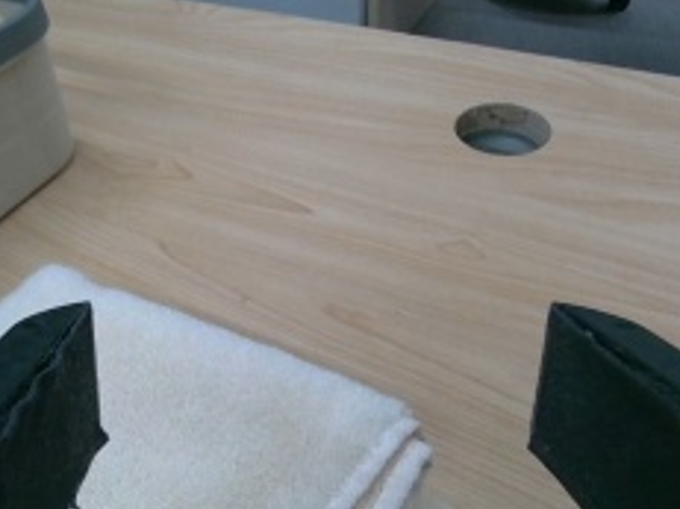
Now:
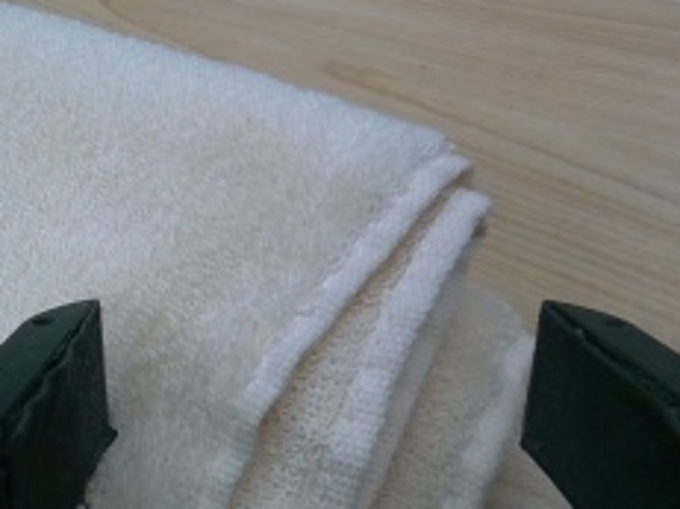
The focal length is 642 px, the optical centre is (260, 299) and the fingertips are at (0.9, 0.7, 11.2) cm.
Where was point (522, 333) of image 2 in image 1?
out of view
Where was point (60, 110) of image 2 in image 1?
[160, 375]
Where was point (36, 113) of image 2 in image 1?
[144, 376]
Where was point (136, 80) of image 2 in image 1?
[210, 359]
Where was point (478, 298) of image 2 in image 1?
[431, 505]
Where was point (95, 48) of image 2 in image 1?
[183, 333]
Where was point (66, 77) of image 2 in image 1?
[164, 353]
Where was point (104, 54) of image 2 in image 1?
[189, 338]
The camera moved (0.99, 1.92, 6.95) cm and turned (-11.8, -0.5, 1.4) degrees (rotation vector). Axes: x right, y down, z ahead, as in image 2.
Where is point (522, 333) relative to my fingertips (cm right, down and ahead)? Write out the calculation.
Match in image 1: out of view, so can't triangulate
Depth ≈ 12.0 cm
Right of the camera = (x − centre x) × depth ÷ focal length = (522 − 260) × 12.0 ÷ 642 = 4.9 cm
Down from the camera = (y − centre y) × depth ÷ focal length = (333 − 299) × 12.0 ÷ 642 = 0.6 cm
Offset = (right, down, depth) − fingertips = (4.9, 0.6, 12.0) − (0.9, 0.7, 11.2) = (4.0, -0.1, 0.8) cm
Would the fingertips close on that exact spot? maybe
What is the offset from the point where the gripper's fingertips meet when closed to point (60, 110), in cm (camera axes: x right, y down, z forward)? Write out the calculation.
Match in image 1: (160, 375)
Lens distortion: small
Without the rotation = (160, 375) rotated by (11.8, 0.5, -1.4) degrees = (166, 245)
Shift in y = 245 − 110 = 135 px
Pixels from centre = 245 − 299 = -54 px
Depth = (focal length × move down − pixels from centre × move ahead) ÷ shift = (642 × 1.92 − (-54) × 6.95) ÷ 135 = (1232.64 − (-375.3)) ÷ 135 = 1607.94 ÷ 135 = 11.9 cm
Right of the camera = (x − centre x) × depth ÷ focal length = (60 − 260) × 11.9 ÷ 642 = -3.7 cm
Down from the camera = (y − centre y) × depth ÷ focal length = (110 − 299) × 11.9 ÷ 642 = -3.5 cm
Offset = (right, down, depth) − fingertips = (-3.7, -3.5, 11.9) − (0.9, 0.7, 11.2) = (-4.6, -4.2, 0.7) cm
Would the fingertips close on that exact spot? no
